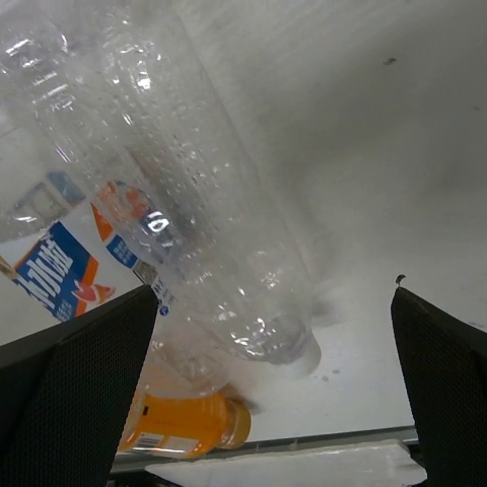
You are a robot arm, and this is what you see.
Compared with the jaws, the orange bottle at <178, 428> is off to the left.
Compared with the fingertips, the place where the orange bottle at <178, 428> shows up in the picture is lower.
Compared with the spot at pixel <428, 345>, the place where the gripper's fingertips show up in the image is higher.
